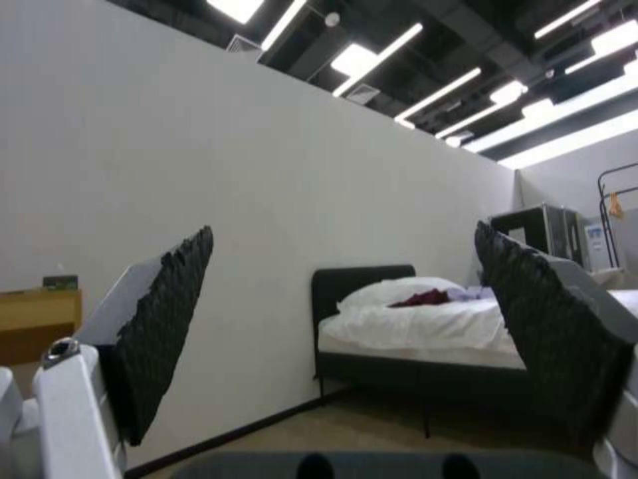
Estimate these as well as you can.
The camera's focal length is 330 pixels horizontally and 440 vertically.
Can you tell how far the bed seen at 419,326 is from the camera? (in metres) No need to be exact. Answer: 1.9 metres
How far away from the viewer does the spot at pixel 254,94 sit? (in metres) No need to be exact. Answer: 2.5 metres
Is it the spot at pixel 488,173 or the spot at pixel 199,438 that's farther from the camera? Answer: the spot at pixel 488,173
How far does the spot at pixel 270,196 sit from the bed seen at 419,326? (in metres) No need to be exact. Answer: 1.3 metres
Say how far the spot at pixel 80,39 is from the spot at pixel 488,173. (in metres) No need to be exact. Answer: 5.0 metres
